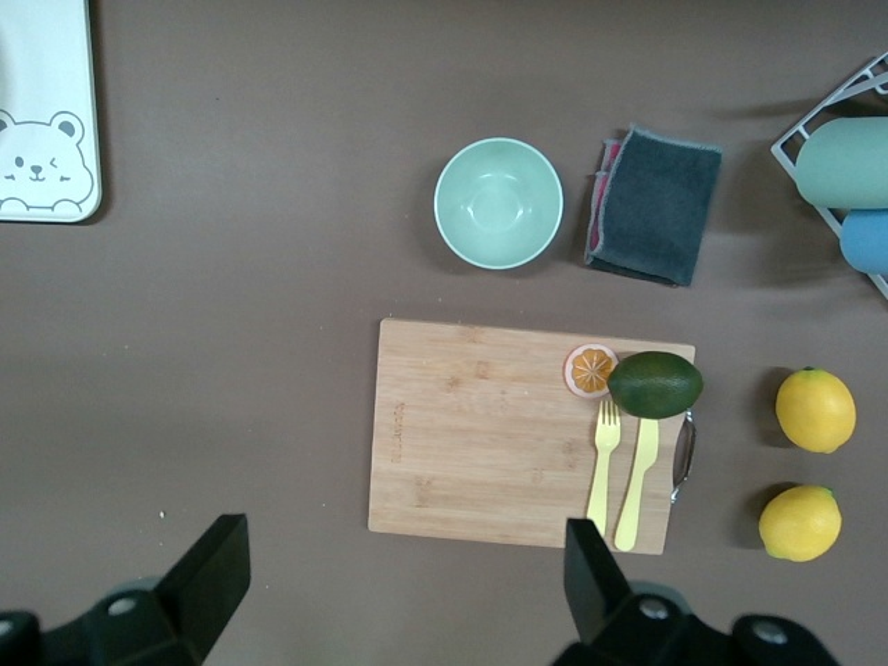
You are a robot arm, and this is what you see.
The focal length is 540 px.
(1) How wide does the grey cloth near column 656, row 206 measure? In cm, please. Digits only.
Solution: 11.8
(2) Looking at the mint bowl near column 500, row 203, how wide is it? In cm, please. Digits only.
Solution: 12.3
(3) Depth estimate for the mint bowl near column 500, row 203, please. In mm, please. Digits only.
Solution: 540
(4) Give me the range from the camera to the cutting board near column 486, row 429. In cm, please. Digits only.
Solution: 57.4
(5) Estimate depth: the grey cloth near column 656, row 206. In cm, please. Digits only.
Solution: 53.0
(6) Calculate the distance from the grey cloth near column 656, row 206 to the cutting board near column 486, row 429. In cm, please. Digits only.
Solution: 28.6
